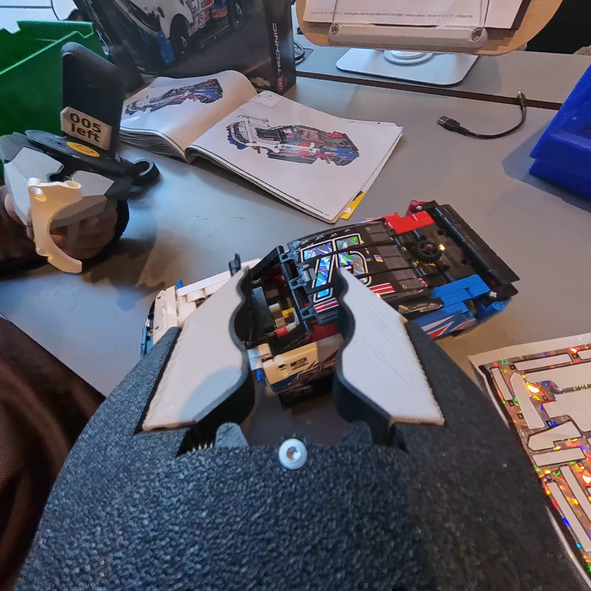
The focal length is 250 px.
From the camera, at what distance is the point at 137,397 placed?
0.219ft

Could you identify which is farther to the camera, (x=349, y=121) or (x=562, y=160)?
(x=349, y=121)

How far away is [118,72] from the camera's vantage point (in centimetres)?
22.8

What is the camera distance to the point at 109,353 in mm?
242

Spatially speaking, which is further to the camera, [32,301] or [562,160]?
[32,301]

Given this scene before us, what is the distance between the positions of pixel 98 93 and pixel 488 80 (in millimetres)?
544

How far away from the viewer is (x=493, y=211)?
27.4 cm

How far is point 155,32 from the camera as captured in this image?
1.498ft

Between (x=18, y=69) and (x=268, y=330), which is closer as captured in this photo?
(x=268, y=330)

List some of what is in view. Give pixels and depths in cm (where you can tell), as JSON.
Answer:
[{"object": "shiny sticker sheet", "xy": [543, 432], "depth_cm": 17.6}, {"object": "Lego car", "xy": [383, 275], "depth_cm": 17.5}, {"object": "green bin", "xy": [32, 73], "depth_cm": 37.0}, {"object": "black cable", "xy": [454, 126]}, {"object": "open instruction booklet", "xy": [287, 144], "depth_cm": 36.0}, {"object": "grey table", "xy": [198, 223], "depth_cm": 31.4}]

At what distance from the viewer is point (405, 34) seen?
13.37 inches

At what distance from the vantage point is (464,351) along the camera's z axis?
20.9cm

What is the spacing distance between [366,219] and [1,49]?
2.525 feet

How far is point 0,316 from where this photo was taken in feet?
0.917

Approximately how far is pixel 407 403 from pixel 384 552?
0.108 feet

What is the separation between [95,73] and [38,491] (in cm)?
34.6

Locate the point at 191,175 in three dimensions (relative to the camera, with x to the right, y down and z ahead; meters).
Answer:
(-0.151, -0.175, 0.363)

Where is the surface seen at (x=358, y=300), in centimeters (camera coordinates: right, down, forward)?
(2.7, 0.2, 10.7)
